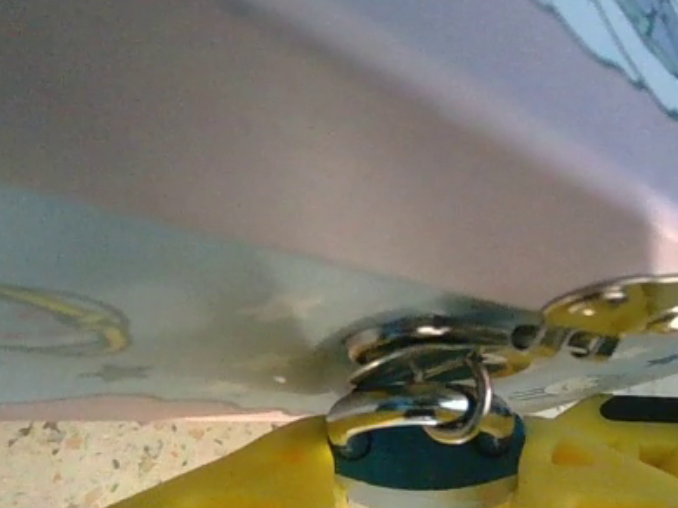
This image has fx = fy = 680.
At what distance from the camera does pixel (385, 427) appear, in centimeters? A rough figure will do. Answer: 9
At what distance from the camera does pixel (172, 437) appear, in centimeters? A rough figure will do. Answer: 14
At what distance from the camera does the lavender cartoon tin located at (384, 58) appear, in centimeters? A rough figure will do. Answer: 4
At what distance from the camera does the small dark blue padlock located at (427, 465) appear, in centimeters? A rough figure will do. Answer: 8
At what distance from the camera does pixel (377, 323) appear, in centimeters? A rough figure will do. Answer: 7
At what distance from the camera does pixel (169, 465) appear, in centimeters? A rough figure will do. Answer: 14
